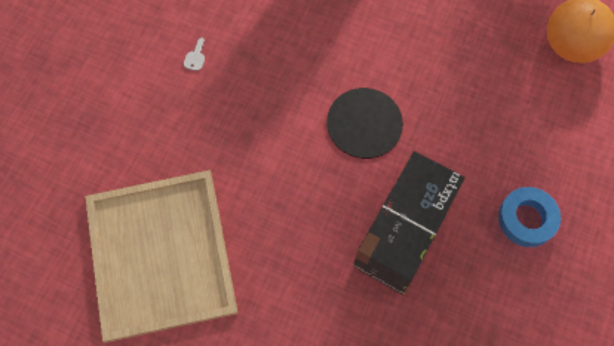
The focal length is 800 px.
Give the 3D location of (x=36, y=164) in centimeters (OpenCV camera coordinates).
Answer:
(-30.7, -1.0, 89.9)

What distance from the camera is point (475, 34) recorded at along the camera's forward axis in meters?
0.963

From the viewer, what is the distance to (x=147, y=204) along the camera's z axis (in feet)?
2.896

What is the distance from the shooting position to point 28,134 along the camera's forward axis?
0.911 metres

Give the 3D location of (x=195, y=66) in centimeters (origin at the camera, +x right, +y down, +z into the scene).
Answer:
(-13.3, -12.6, 94.0)

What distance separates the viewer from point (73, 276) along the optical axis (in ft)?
2.814

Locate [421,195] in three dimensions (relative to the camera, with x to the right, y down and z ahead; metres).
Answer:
(0.115, 0.022, 0.822)

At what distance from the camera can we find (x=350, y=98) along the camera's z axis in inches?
36.53

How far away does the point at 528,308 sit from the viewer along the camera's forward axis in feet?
2.807

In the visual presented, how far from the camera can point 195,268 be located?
2.822 feet

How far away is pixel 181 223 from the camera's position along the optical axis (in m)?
0.876

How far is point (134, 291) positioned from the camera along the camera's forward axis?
2.791ft
